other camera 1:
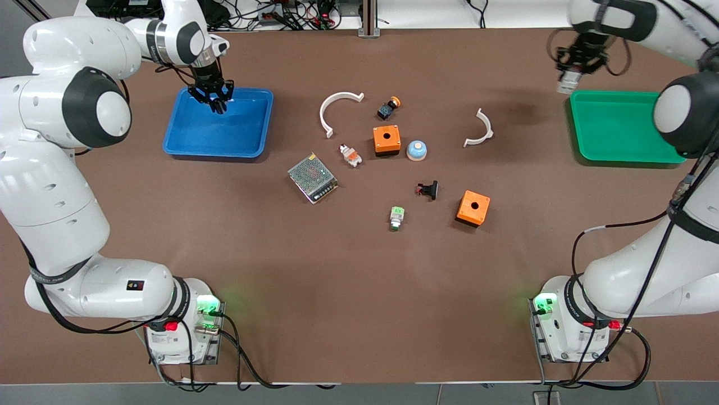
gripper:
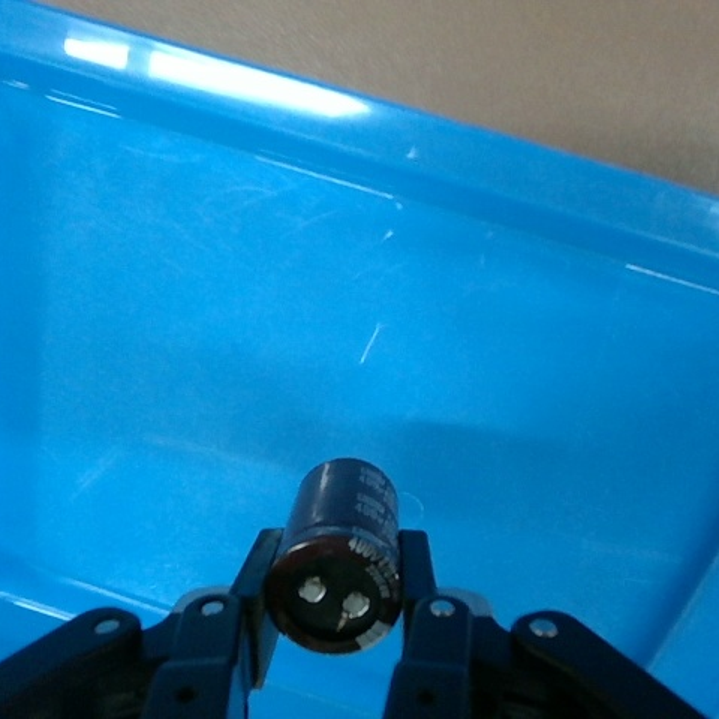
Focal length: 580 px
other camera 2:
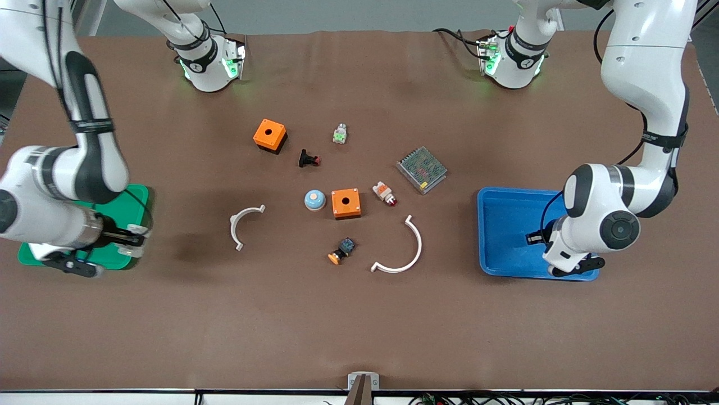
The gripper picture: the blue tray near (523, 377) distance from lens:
19.6 centimeters
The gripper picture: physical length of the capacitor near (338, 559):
5.0 centimeters
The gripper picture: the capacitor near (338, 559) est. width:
2.8 centimeters
